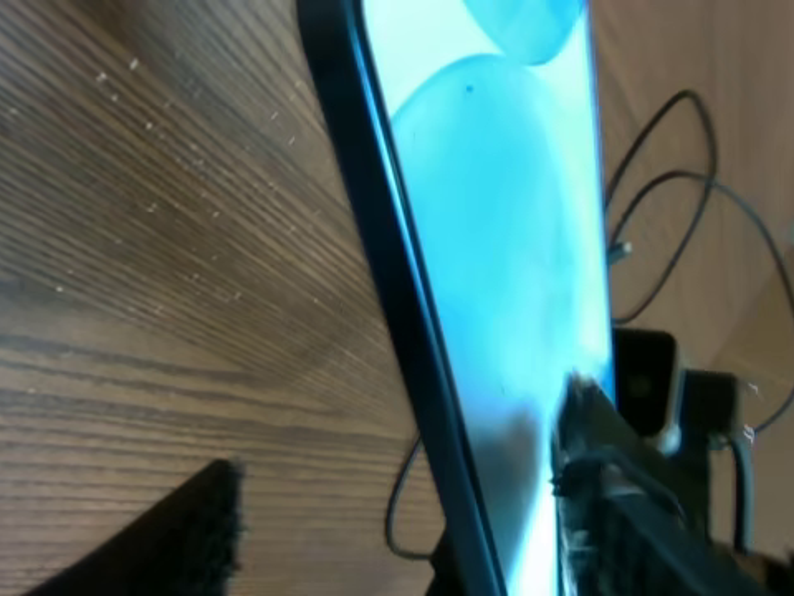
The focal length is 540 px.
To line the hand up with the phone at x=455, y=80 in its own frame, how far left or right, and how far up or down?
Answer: You'd move 1.0 cm to the right and 6.7 cm up.
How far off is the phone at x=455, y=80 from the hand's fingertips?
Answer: 6.8 cm, roughly.
